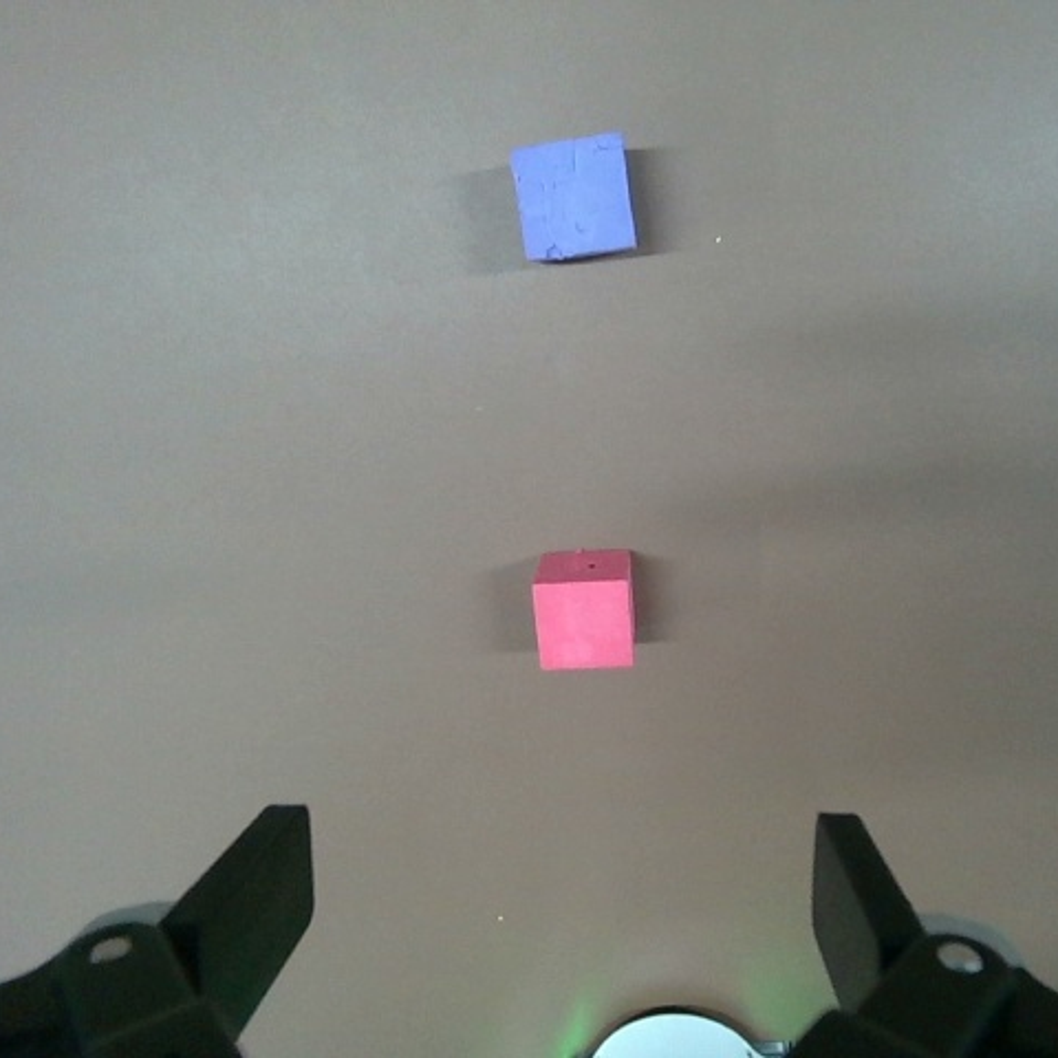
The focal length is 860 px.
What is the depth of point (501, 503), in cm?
57.6
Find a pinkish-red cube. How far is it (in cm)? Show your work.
Position in the image: (583, 605)
Edge pixels: (584, 552), (584, 666)
Size in pixels = 666 - 552 = 114 px
Actual size ≈ 7.6 cm
Depth = focal length × actual size / size in pixels = 860 × 7.6 / 114 = 57.3 cm
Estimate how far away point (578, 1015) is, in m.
0.71
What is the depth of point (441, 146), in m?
0.51
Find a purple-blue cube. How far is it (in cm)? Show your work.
Position in the image: (574, 186)
Edge pixels: (565, 141), (583, 257)
Size in pixels = √((583 - 565)² + (257 - 141)²) = 117 px
Actual size ≈ 6.0 cm
Depth = focal length × actual size / size in pixels = 860 × 6.0 / 117 = 44.1 cm
